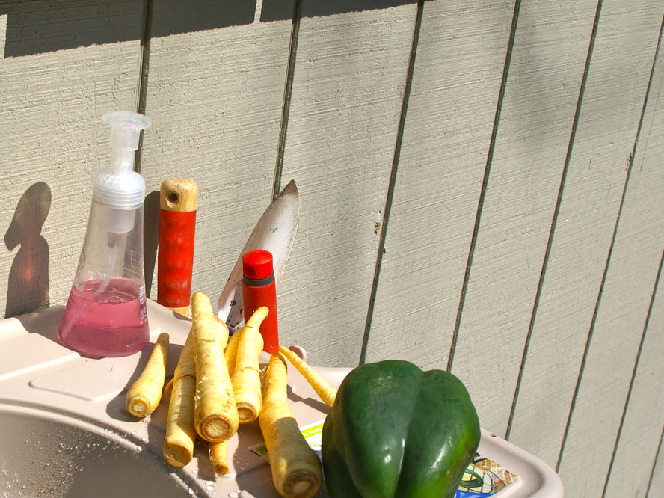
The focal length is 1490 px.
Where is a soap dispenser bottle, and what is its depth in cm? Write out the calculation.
Location: (111, 255)
Edge pixels: (100, 357), (125, 111)
Size in the image = √((125 - 100)² + (357 - 111)²) = 247 px
Physical size ≈ 18.6 cm
Distance = focal length × physical size / size in the image = 1490 × 18.6 / 247 = 112.2 cm
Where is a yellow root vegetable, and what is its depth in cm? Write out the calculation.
Location: (211, 375)
Edge pixels: (202, 291), (219, 441)
Size in the image = √((219 - 202)² + (441 - 291)²) = 151 px
Physical size ≈ 10.3 cm
Distance = focal length × physical size / size in the image = 1490 × 10.3 / 151 = 101.6 cm
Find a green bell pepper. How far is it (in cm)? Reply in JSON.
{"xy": [397, 446], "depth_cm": 94.2}
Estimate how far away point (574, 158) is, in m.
1.585
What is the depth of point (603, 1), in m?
1.496
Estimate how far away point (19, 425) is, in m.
1.067
